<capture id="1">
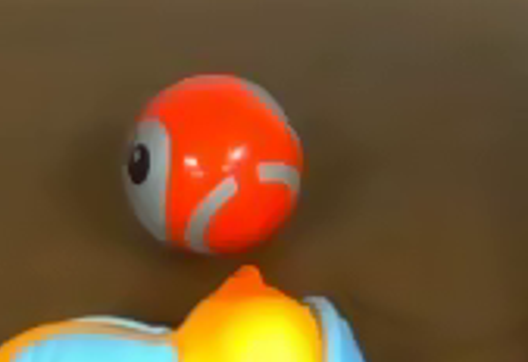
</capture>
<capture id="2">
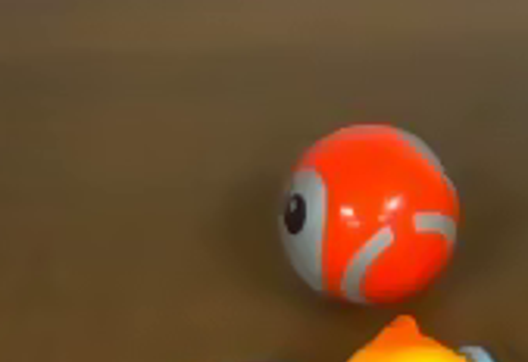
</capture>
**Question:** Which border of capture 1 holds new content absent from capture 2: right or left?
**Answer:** right

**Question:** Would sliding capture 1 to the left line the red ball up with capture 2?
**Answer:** no

